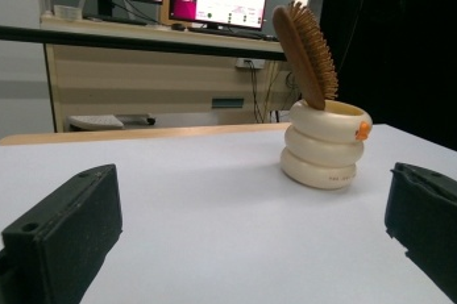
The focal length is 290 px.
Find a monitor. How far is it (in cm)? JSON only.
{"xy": [237, 13], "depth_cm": 180.6}
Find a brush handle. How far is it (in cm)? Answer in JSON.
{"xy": [283, 26], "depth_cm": 30.6}
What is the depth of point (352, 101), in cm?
158.8
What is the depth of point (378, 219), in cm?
32.5
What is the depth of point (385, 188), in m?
0.398
